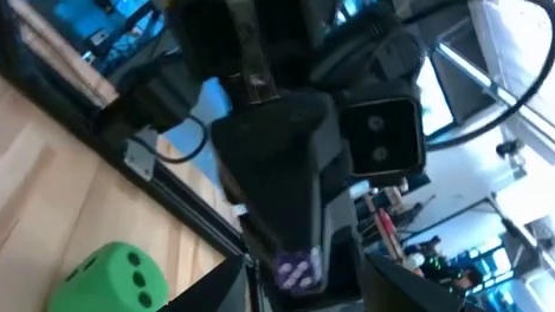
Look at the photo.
Input: What's the camera's distance to the tiny purple die at pixel column 299, row 272?
Output: roughly 0.131 metres
Input: how much to nudge the hand left or right for the tiny purple die at pixel column 299, row 272
Output: left: 0.003 metres
